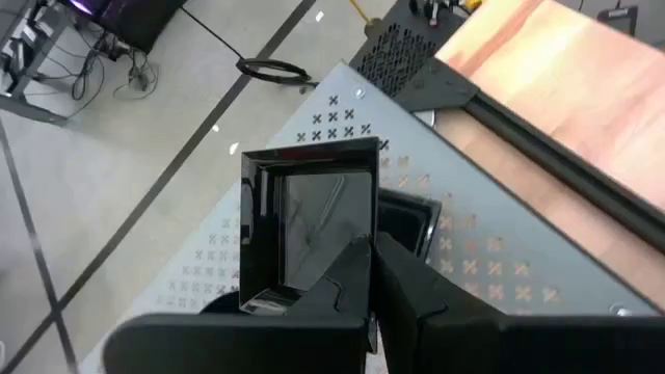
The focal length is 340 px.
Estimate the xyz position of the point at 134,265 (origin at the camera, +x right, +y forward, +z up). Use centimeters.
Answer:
(-103.2, 172.2, -39.0)

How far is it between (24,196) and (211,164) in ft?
5.826

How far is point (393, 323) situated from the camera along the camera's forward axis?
7.8cm

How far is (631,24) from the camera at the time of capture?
30.4 centimetres

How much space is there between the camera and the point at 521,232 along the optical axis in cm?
15.8

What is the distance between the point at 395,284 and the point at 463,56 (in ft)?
1.081

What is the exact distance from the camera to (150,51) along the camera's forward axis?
1.991 meters

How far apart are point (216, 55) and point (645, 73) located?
1796mm

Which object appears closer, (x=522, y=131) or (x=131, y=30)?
(x=522, y=131)

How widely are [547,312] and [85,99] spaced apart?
280.6 centimetres

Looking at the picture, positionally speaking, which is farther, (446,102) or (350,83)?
(446,102)

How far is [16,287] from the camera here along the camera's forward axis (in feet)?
7.130

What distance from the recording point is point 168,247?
163.7cm

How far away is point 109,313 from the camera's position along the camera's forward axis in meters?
1.742

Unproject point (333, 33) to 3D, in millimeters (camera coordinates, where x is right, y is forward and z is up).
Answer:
(-6, 1423, 664)

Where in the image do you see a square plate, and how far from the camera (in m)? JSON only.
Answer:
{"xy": [311, 224], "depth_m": 0.130}

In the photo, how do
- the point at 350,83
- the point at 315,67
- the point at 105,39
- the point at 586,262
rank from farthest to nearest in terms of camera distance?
1. the point at 105,39
2. the point at 315,67
3. the point at 350,83
4. the point at 586,262

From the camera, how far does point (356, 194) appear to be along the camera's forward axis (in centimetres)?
12.3
